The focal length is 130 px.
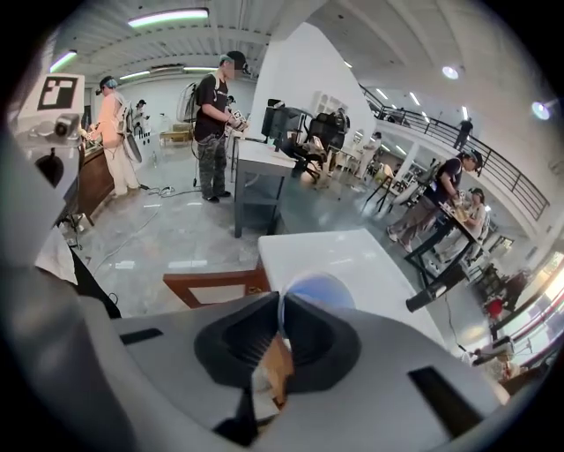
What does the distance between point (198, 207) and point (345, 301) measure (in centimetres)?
174.2

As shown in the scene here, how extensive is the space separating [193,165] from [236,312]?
122.64 inches

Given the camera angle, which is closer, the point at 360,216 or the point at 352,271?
the point at 352,271

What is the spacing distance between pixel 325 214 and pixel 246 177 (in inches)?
39.70

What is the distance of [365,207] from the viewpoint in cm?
205.1

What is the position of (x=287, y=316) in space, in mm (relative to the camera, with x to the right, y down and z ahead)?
(3, 76, 99)

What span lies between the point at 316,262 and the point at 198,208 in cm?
159.9

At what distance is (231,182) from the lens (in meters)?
2.072

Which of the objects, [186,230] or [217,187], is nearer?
[186,230]

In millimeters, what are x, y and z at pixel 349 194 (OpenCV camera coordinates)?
(1227, -583, 2307)

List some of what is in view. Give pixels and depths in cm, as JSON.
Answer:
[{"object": "counter", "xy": [339, 256], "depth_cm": 33.9}, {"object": "cup", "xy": [322, 290], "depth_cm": 12.0}]

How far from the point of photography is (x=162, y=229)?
3.522 feet

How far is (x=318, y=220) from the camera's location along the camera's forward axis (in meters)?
1.370

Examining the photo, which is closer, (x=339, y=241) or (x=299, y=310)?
(x=299, y=310)

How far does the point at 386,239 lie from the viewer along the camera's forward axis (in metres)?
1.478

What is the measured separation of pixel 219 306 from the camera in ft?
0.237

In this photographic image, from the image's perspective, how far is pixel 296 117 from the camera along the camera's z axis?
6.196 feet

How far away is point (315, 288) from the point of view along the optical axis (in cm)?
12.0
